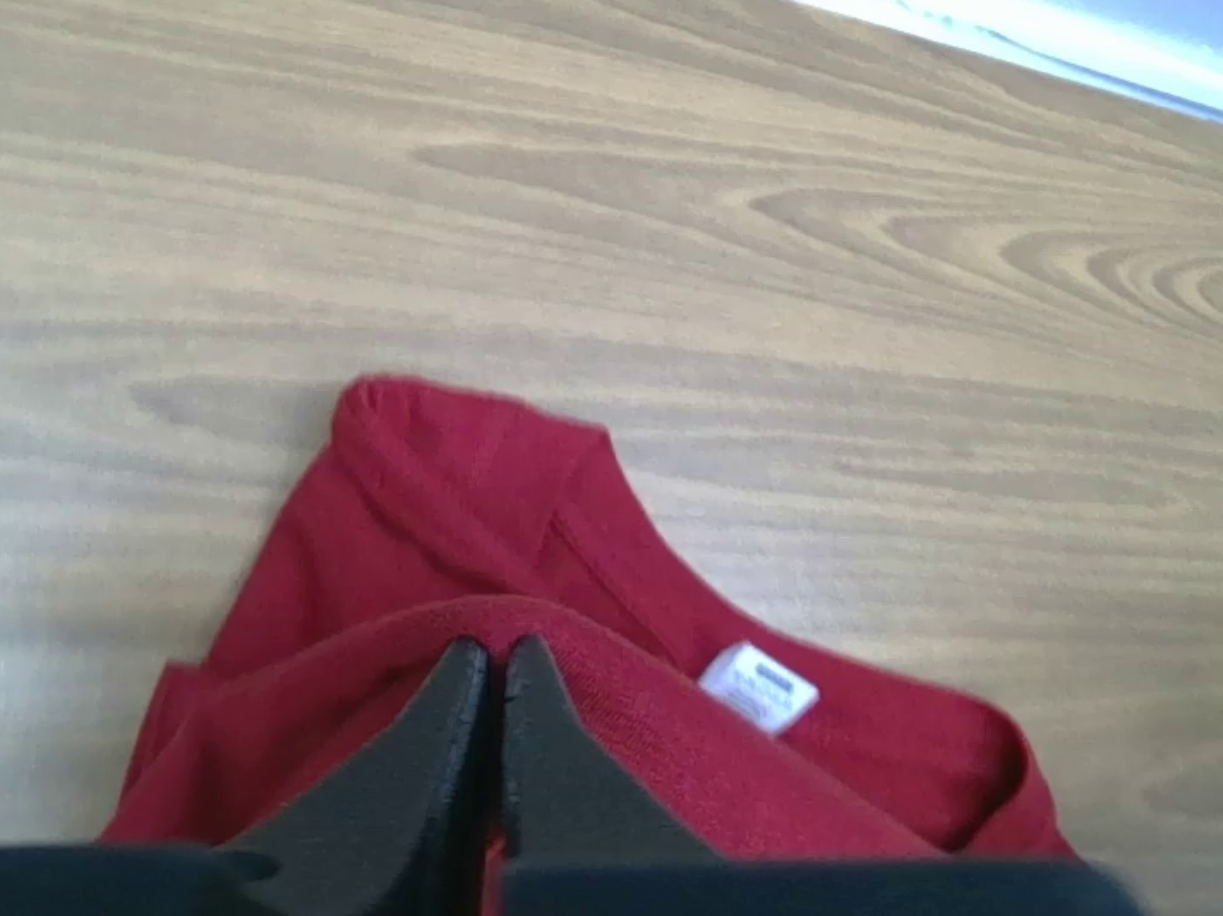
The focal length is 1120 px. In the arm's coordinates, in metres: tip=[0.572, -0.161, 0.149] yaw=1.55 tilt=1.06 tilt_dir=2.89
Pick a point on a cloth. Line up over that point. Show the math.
Cloth: at (460, 527)
Spot straight below the gripper: (325, 672)
Gap right in the image: about 0.028 m
Gap up in the image: about 0.034 m
Image right, in the arm's axes = (cos(yaw), sin(yaw)) = (cos(1.55), sin(1.55)) = (0.021, 1.000)
Image up, in the arm's axes = (-sin(yaw), cos(yaw)) = (-1.000, 0.021)
Move = gap right * image right + gap up * image up = 0.028 * (0.021, 1.000) + 0.034 * (-1.000, 0.021) = (-0.033, 0.029) m
Goal = tip + move = (0.572, -0.161) + (-0.033, 0.029) = (0.539, -0.132) m
Distance to move = sqrt((-0.033)^2 + 0.029^2) = 0.044 m
Lined up before the move (within 0.02 m)? 0.044 >= 0.02, so no
